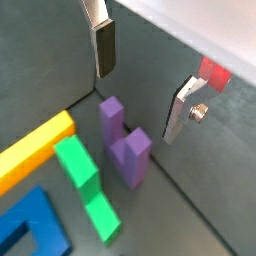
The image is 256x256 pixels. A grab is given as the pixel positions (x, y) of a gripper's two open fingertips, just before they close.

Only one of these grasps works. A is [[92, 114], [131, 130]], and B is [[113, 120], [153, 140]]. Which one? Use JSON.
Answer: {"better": "A", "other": "finger_hits_object"}

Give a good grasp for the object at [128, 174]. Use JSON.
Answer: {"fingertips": [[97, 138], [132, 117]]}

